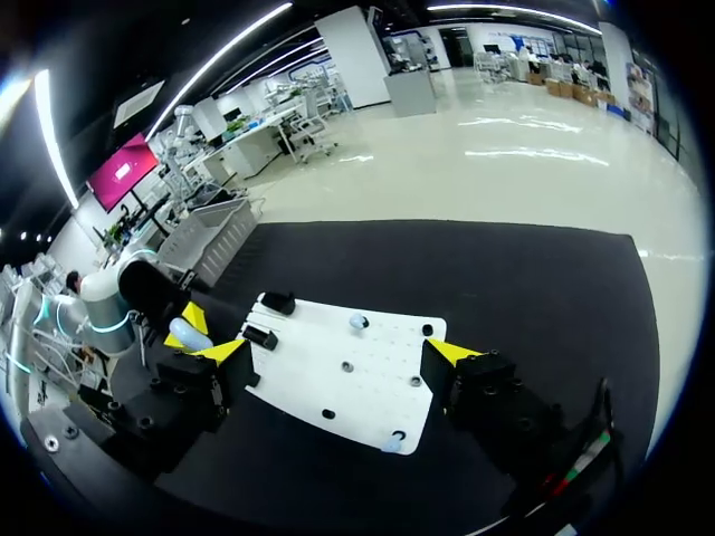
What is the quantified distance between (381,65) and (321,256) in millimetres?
4999

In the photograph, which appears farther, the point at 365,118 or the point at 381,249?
the point at 365,118

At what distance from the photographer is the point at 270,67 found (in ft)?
14.667

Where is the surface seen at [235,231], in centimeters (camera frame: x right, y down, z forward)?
(-26.1, -7.0, 52.1)

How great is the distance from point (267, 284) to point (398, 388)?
0.290 meters

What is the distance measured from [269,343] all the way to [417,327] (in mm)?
188

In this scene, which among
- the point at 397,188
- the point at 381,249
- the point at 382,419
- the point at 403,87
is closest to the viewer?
the point at 382,419

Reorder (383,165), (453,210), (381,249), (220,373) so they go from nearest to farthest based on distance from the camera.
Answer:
(220,373), (381,249), (453,210), (383,165)

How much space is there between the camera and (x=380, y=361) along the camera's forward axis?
0.247 metres

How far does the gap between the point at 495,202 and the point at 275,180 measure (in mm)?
2753

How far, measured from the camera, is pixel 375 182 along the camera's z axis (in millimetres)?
2088

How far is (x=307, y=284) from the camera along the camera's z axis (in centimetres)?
37.8

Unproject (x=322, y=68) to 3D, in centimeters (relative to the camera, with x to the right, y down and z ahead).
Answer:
(-54.5, -475.8, 439.6)

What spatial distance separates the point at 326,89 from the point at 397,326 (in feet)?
17.979

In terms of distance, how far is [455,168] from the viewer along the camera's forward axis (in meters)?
1.833

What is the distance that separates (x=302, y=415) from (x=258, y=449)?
0.083 metres

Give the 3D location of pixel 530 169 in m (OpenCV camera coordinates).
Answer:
(1.625, -0.805, 1.478)

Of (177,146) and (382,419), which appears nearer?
(382,419)

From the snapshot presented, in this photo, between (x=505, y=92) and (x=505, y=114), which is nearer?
(x=505, y=114)

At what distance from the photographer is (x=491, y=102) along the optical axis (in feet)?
9.373

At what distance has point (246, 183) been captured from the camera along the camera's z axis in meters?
3.555

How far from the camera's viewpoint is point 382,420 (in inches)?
7.89

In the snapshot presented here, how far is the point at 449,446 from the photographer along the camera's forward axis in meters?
0.160
